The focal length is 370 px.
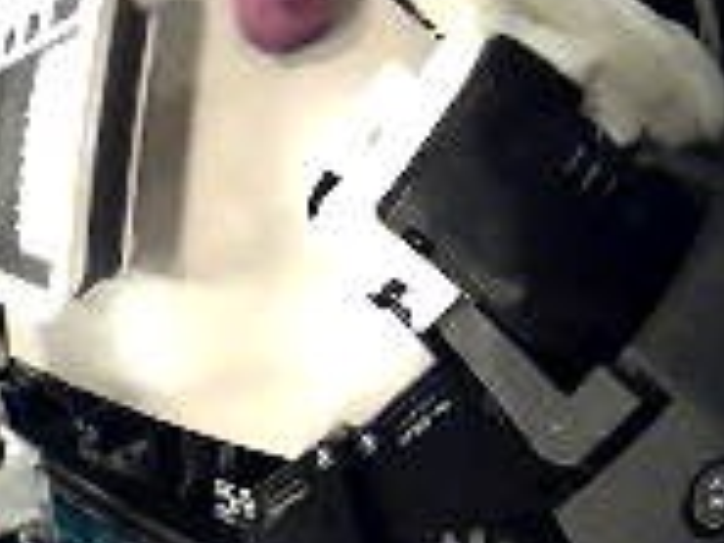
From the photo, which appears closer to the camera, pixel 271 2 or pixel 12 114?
pixel 271 2

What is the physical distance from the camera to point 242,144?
1.020ft

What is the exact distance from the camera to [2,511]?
28.6 cm

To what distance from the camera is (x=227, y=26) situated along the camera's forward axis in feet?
0.998

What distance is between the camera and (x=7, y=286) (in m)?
0.263

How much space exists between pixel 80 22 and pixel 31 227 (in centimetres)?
32.6

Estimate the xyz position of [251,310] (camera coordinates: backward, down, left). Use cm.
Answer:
(-31.9, 3.6, 9.5)

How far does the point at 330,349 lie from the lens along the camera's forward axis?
0.997 ft

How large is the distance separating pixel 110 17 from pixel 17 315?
0.529 meters

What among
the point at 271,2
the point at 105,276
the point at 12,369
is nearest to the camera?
the point at 271,2

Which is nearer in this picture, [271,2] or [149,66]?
[271,2]

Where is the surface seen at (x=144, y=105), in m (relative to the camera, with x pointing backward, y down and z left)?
(-0.335, -0.189, 0.233)

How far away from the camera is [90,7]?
19.4cm

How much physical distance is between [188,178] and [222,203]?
51 millimetres

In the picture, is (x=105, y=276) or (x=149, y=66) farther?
(x=149, y=66)

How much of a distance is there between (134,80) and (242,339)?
28.2 centimetres

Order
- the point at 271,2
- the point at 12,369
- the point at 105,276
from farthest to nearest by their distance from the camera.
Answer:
1. the point at 12,369
2. the point at 105,276
3. the point at 271,2

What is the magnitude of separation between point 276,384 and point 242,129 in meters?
0.233

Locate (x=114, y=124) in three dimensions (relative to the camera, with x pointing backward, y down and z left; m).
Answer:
(-0.267, -0.136, 0.218)

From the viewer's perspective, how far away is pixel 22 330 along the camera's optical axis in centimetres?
43.5

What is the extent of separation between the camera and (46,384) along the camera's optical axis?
1.015 meters

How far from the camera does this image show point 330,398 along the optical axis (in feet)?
1.006

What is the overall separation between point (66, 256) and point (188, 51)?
0.254m
